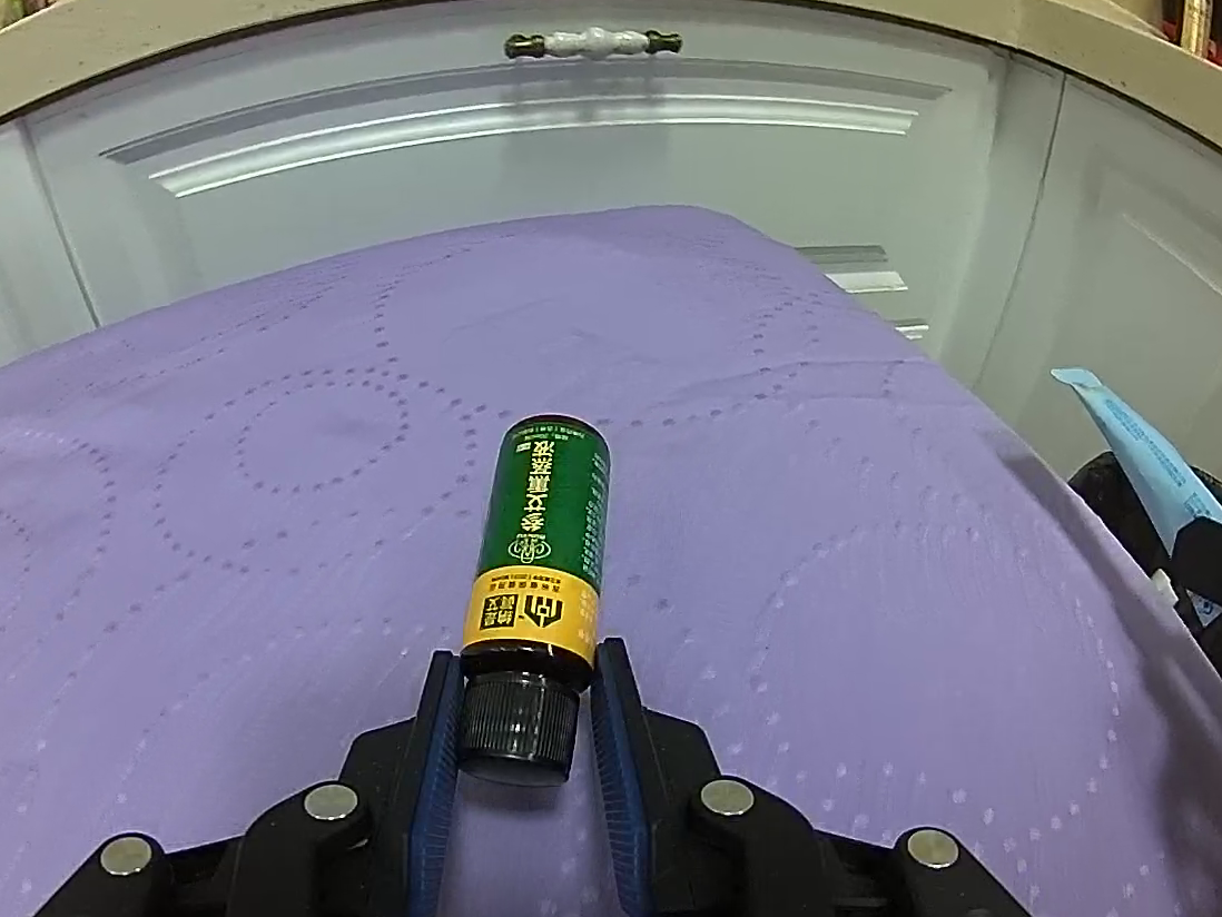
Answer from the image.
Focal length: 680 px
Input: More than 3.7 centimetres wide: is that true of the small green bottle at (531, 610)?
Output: No
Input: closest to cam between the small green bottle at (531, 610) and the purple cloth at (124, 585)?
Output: The small green bottle
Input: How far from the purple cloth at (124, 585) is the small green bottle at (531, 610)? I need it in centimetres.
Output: ~12.9 centimetres
